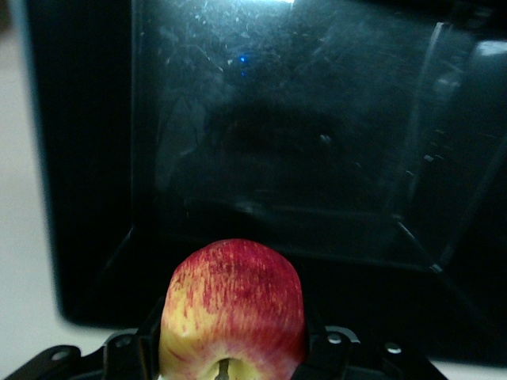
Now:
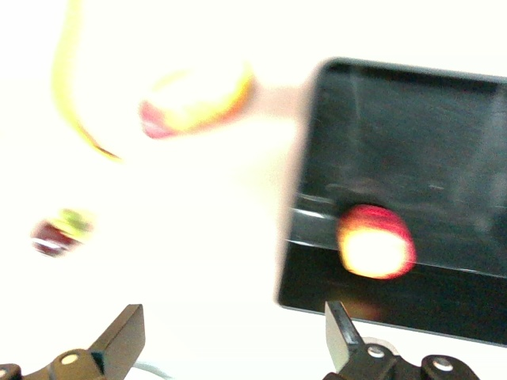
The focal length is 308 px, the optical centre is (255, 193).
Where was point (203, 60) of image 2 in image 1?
out of view
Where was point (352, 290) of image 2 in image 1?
hidden
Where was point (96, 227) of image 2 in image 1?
out of view
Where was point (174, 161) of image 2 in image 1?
out of view
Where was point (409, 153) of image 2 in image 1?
[279, 95]
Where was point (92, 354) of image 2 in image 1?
on the gripper
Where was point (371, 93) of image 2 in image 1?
out of view
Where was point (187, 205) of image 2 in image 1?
out of view
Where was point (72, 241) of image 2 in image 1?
out of view
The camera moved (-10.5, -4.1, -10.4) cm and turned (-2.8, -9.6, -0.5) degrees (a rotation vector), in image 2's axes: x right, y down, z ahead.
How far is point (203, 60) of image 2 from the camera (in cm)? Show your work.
Same point in image 1: out of view, so can't triangulate
Estimated depth ≈ 30.2 cm
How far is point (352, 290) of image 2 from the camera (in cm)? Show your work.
Same point in image 1: hidden, so can't triangulate
Estimated depth ≈ 34.6 cm
